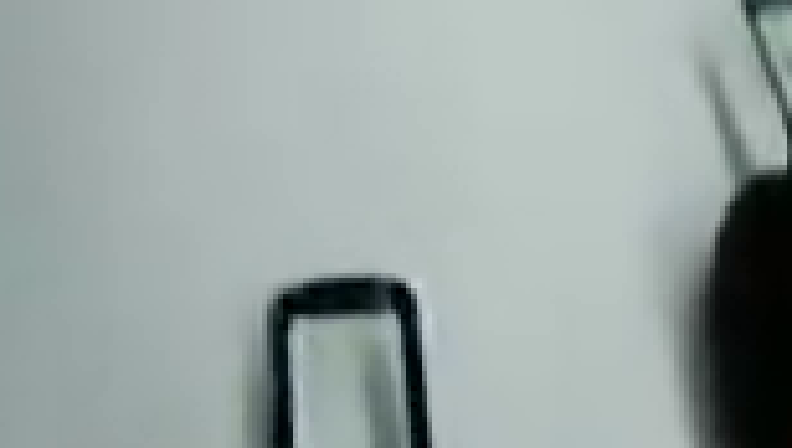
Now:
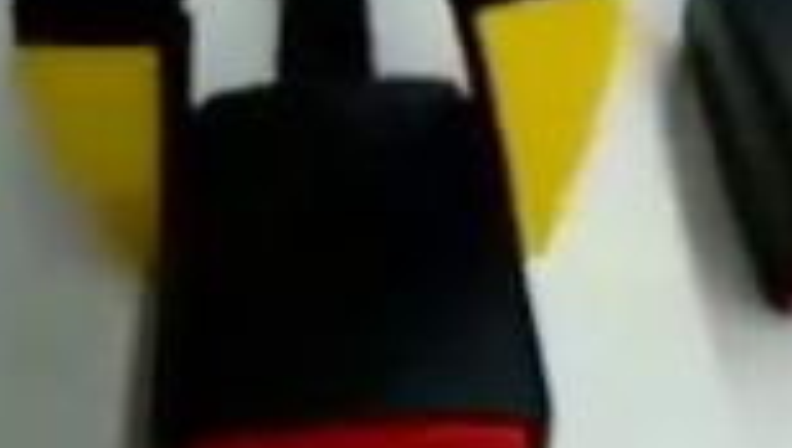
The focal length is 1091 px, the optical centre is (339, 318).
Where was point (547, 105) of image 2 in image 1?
out of view
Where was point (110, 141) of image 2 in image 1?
out of view
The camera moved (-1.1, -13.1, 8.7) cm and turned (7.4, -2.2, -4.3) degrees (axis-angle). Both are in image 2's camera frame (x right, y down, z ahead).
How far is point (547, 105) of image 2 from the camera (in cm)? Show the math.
Same point in image 1: out of view, so can't triangulate
Depth ≈ 15.1 cm
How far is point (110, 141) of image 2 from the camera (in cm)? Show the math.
Same point in image 1: out of view, so can't triangulate
Depth ≈ 15.5 cm
